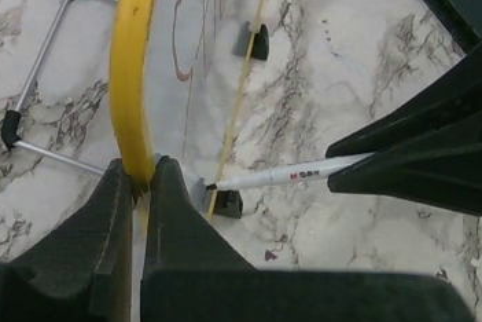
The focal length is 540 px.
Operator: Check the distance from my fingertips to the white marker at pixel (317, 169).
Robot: 6.2 inches
